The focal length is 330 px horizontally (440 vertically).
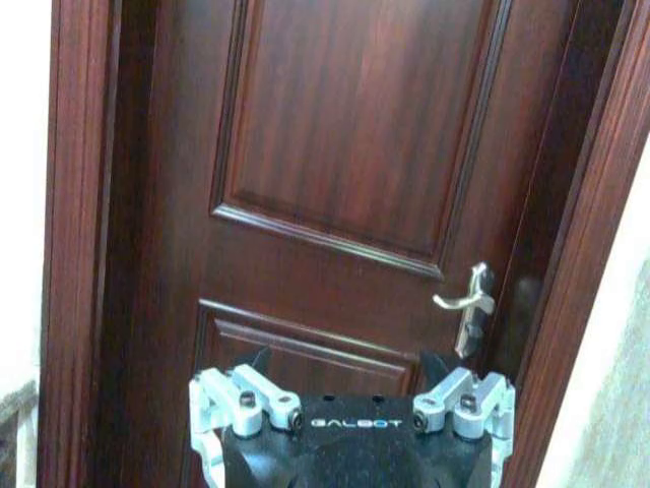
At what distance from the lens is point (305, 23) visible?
0.59 meters

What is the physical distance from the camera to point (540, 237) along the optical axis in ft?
1.96

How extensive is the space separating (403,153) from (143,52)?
1.539ft

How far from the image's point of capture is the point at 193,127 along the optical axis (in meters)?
0.61

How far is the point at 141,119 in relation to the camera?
1.870ft

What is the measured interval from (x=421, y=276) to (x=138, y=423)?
633 mm

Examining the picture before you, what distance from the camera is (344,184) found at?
63.8 centimetres

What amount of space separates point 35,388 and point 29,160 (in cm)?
27.5

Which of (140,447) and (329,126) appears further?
(140,447)

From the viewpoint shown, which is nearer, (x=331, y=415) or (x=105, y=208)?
(x=331, y=415)

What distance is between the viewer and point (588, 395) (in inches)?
24.06

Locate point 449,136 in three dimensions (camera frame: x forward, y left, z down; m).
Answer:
(0.628, -0.227, -0.156)

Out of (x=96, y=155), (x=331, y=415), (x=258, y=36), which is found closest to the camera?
(x=331, y=415)

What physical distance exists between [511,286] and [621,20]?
1.174 feet

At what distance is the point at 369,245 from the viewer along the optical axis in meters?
0.66

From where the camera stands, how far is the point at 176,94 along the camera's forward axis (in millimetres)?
597

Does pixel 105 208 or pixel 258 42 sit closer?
pixel 105 208

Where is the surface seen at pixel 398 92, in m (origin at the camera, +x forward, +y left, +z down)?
(0.615, -0.127, -0.214)

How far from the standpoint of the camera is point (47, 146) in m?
0.50

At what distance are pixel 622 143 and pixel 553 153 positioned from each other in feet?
0.31

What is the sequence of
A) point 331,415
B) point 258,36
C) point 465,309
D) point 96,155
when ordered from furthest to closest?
1. point 465,309
2. point 258,36
3. point 96,155
4. point 331,415

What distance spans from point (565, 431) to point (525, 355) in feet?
0.49

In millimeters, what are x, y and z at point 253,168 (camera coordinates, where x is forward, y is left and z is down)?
(629, 145, -111)
